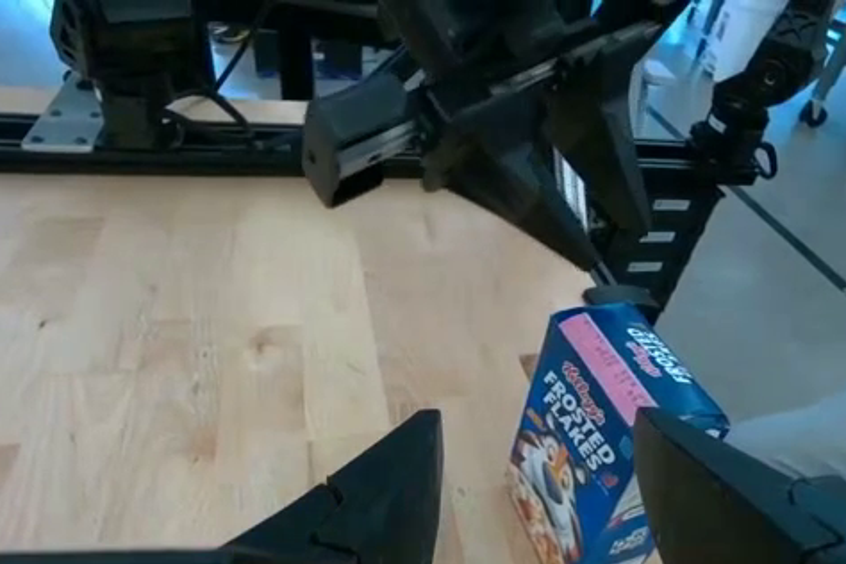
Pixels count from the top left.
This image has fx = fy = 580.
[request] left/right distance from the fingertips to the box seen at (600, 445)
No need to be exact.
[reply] 0.03m to the right
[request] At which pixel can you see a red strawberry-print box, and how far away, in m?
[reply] red strawberry-print box not visible
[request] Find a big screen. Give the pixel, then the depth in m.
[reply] big screen not visible
